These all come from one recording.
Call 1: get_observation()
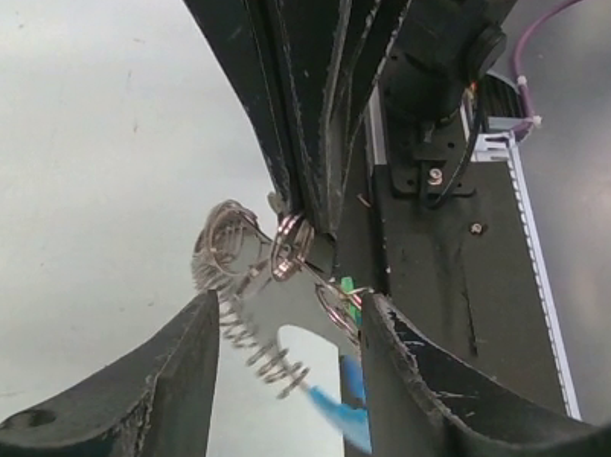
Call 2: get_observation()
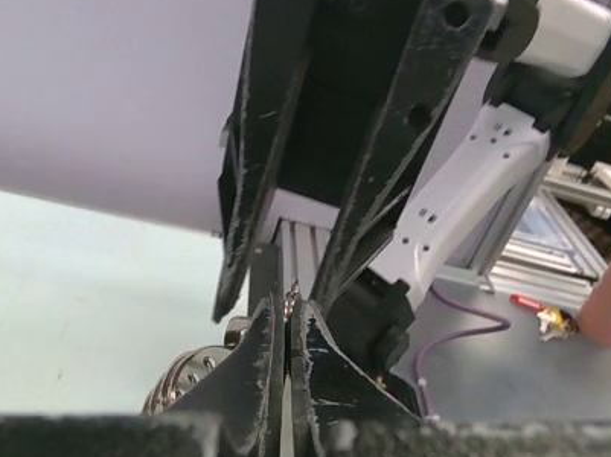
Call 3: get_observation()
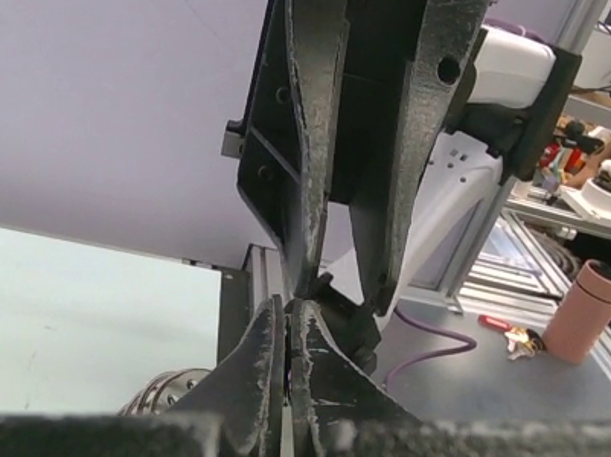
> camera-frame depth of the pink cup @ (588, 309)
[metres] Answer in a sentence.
As far as I can tell, the pink cup @ (588, 309) is 0.79 m from the camera.
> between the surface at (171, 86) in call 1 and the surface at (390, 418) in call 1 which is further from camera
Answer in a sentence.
Ranking the surface at (171, 86) in call 1 and the surface at (390, 418) in call 1 by depth, the farther comes out as the surface at (171, 86) in call 1.
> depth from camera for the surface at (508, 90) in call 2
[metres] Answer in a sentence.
The distance from the camera to the surface at (508, 90) in call 2 is 0.53 m.
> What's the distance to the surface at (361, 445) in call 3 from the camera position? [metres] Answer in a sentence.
The camera is separated from the surface at (361, 445) in call 3 by 0.04 m.
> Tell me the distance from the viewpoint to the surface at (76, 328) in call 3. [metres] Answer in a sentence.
Seen from the camera, the surface at (76, 328) in call 3 lies at a depth of 0.60 m.
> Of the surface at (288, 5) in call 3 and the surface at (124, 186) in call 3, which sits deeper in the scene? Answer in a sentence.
Between the surface at (288, 5) in call 3 and the surface at (124, 186) in call 3, the object deeper in the scene is the surface at (124, 186) in call 3.
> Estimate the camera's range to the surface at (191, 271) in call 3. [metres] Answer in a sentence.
The surface at (191, 271) in call 3 appears at a camera distance of 0.75 m.
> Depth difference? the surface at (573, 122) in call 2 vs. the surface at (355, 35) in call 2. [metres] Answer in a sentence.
The surface at (573, 122) in call 2 sits deeper in the scene than the surface at (355, 35) in call 2, by 0.31 m.
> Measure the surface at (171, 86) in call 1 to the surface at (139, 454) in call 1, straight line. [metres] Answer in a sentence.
Going straight from the surface at (171, 86) in call 1 to the surface at (139, 454) in call 1 covers 0.49 m.
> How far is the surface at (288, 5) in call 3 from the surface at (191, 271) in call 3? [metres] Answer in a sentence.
The distance of the surface at (288, 5) in call 3 from the surface at (191, 271) in call 3 is about 0.59 m.
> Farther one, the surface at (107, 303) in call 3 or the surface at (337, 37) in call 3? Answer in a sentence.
Between the surface at (337, 37) in call 3 and the surface at (107, 303) in call 3, the one that lies farther from the camera is the surface at (107, 303) in call 3.
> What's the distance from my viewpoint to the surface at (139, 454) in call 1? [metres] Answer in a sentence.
Along the camera's viewing axis, the surface at (139, 454) in call 1 is 0.07 m out.
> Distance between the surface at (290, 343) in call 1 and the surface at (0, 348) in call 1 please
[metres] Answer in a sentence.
The 3D distance between the surface at (290, 343) in call 1 and the surface at (0, 348) in call 1 comes to 0.20 m.
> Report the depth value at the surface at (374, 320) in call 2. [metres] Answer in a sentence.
The surface at (374, 320) in call 2 appears at a camera distance of 0.49 m.
